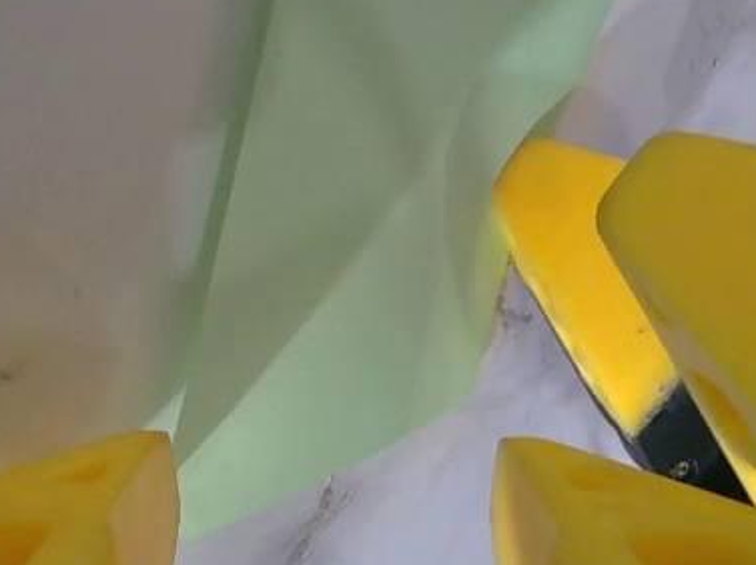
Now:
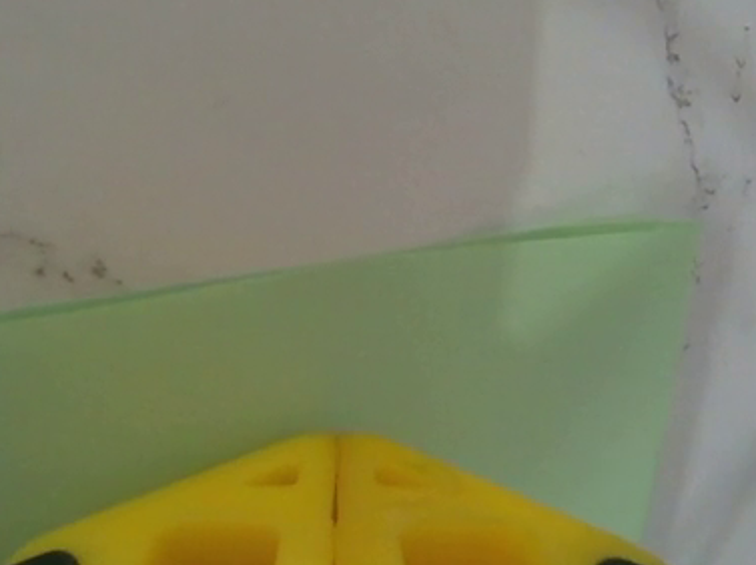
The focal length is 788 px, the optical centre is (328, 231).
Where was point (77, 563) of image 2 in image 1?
on the gripper
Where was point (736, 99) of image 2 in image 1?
out of view
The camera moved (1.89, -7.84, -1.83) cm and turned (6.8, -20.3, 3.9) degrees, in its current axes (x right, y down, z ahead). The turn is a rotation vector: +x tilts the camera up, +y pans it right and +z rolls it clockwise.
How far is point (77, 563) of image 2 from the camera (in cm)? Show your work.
Match in image 1: it moves with the camera, so can't triangulate
Depth ≈ 6.3 cm
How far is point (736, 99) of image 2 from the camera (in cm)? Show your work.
Match in image 1: out of view, so can't triangulate
Depth ≈ 12.0 cm
